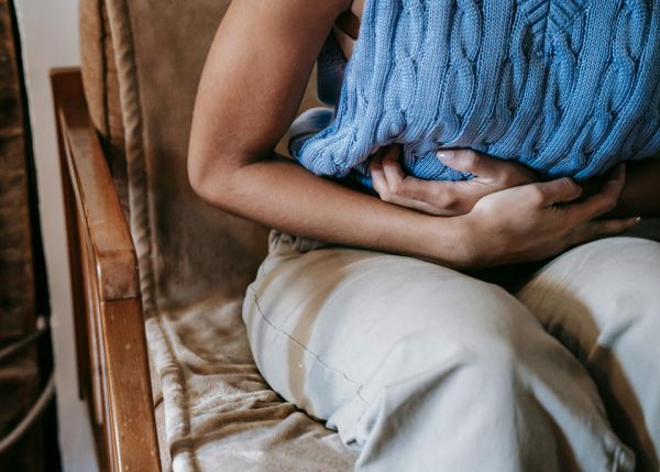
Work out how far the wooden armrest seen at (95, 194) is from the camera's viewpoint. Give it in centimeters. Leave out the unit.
117.4
